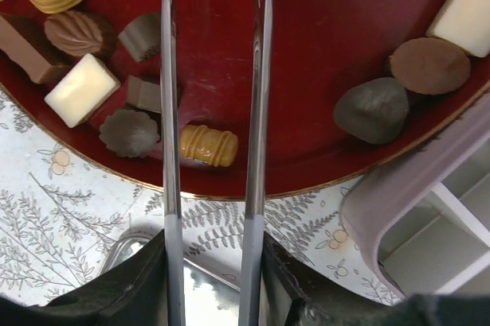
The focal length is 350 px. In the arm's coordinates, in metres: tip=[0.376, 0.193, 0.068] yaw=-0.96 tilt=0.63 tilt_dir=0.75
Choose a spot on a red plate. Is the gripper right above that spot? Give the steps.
Red plate: at (338, 37)
Going straight down, the gripper lands at: (225, 198)
Offset right in the picture ~ 0.058 m
Offset up in the picture ~ 0.088 m
Picture right, in the arm's axes = (cos(yaw), sin(yaw)) = (cos(-0.96), sin(-0.96)) = (0.574, -0.819)
Picture up, in the arm's axes = (-sin(yaw), cos(yaw)) = (0.819, 0.574)
Move = offset right * picture right + offset up * picture up = 0.058 * (0.574, -0.819) + 0.088 * (0.819, 0.574) = (0.105, 0.003) m
Goal = tip + move = (0.376, 0.193) + (0.105, 0.003) = (0.481, 0.196) m
Length of the move = sqrt(0.105**2 + 0.003**2) = 0.105 m
Lined up (within 0.02 m)? 0.105 >= 0.02, so no
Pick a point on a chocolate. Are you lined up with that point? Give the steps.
Chocolate: at (17, 36)
Going straight down, the gripper lands at: (225, 198)
Offset right in the picture ~ -0.103 m
Offset up in the picture ~ 0.090 m
Picture right, in the arm's axes = (cos(yaw), sin(yaw)) = (cos(-0.96), sin(-0.96)) = (0.574, -0.819)
Picture up, in the arm's axes = (-sin(yaw), cos(yaw)) = (0.819, 0.574)
Move = offset right * picture right + offset up * picture up = -0.103 * (0.574, -0.819) + 0.090 * (0.819, 0.574) = (0.015, 0.136) m
Goal = tip + move = (0.376, 0.193) + (0.015, 0.136) = (0.391, 0.329) m
Length of the move = sqrt(0.015**2 + 0.136**2) = 0.137 m
Lined up (within 0.02 m)? 0.137 >= 0.02, so no
